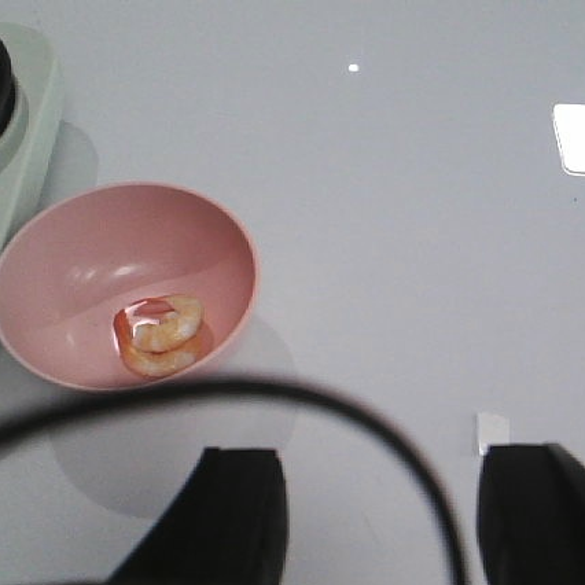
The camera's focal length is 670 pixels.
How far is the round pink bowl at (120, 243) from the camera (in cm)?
38.1
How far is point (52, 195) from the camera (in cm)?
45.5
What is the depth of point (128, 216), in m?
0.40
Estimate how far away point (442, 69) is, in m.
0.57
